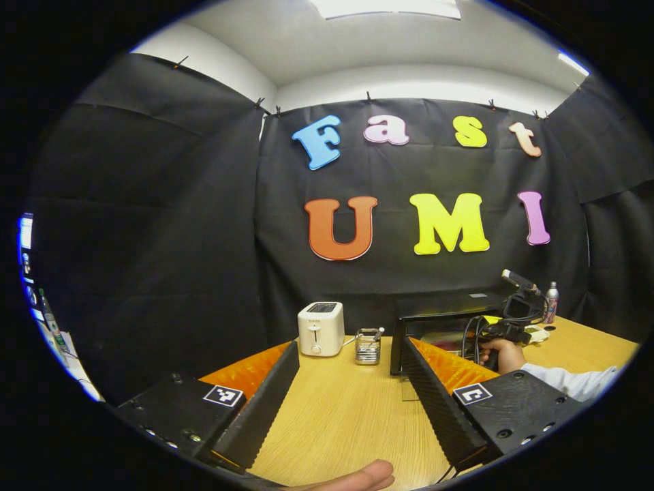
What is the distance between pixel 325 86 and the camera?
1.115 metres

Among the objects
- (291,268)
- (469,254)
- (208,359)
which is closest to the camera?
(208,359)

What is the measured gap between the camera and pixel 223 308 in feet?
2.437

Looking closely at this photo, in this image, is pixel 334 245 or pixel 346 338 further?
pixel 334 245

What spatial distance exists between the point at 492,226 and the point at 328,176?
786 millimetres

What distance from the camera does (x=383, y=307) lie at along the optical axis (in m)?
0.817

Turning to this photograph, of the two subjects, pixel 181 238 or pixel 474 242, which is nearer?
pixel 181 238

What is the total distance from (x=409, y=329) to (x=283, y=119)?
1285 millimetres

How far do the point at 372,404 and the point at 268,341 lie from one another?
0.726 meters

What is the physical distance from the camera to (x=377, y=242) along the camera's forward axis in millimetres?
863

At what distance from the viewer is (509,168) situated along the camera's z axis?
27.54 inches

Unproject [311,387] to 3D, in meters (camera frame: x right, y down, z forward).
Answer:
(-0.047, 0.372, 0.404)

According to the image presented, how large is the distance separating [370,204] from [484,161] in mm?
638

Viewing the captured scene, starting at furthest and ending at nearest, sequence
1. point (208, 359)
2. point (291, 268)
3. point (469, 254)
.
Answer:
1. point (291, 268)
2. point (469, 254)
3. point (208, 359)

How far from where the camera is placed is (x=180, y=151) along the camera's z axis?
0.603 metres

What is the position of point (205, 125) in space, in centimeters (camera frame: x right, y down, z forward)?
(-52.9, -56.5, 67.7)

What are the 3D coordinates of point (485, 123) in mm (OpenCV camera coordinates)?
(834, -776, 770)

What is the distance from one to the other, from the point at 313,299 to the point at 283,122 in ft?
3.548

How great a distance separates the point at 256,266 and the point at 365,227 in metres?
0.513

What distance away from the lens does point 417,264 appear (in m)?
0.803

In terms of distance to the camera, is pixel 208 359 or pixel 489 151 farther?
pixel 489 151

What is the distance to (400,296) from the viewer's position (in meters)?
0.798

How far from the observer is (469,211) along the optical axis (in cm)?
77.5
